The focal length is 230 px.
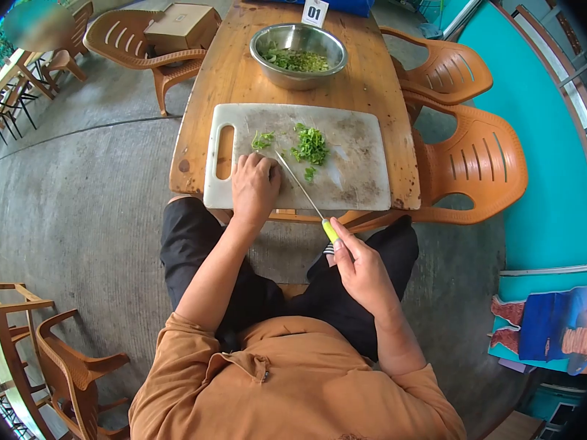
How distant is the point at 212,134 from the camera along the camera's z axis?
435 mm

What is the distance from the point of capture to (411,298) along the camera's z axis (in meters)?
1.057

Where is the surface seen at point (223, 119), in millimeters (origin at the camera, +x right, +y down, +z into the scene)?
(-153, -223, 448)

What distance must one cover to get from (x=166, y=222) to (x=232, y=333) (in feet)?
0.903

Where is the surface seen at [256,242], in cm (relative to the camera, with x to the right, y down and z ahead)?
(-16.5, 10.3, 100.2)

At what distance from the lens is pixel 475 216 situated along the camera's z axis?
2.114 ft

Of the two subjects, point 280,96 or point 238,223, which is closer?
point 238,223

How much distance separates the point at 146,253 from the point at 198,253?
0.716m

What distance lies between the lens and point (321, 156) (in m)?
0.452

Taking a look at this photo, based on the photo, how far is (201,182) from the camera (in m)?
0.430

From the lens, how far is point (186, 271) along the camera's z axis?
1.332 feet

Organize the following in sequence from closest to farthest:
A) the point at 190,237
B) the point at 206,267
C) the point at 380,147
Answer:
1. the point at 206,267
2. the point at 190,237
3. the point at 380,147

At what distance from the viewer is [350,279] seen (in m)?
0.312

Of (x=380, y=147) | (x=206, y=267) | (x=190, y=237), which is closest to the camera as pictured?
(x=206, y=267)

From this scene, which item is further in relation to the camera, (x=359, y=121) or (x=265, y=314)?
(x=359, y=121)

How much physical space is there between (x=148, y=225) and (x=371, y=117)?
1.038m

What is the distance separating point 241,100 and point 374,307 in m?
0.509

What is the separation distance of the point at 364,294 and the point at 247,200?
0.239m

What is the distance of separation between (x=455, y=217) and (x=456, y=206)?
692 mm

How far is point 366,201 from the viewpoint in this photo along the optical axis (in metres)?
0.461

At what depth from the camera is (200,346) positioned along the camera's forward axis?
0.282 m

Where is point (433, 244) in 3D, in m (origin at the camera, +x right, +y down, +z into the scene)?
(0.798, 0.139, 1.103)
